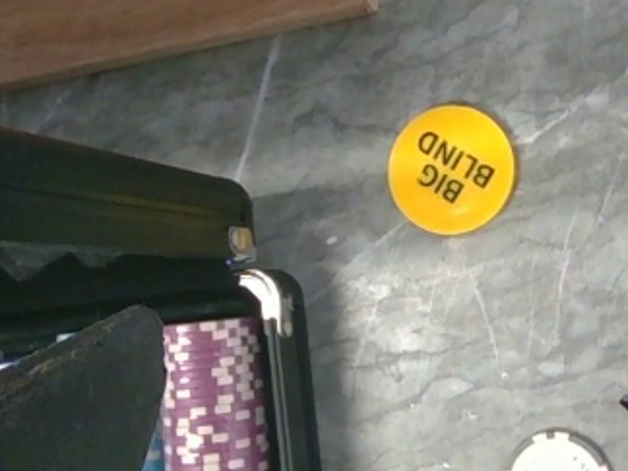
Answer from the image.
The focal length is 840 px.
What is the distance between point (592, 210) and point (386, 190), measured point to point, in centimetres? 8.2 centimetres
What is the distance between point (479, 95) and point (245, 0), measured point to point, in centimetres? 10.5 centimetres
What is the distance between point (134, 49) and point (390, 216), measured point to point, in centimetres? 13.3 centimetres
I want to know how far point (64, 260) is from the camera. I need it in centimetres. 34.1 centimetres
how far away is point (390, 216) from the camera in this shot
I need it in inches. 13.2 inches
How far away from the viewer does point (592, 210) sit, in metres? 0.303 metres
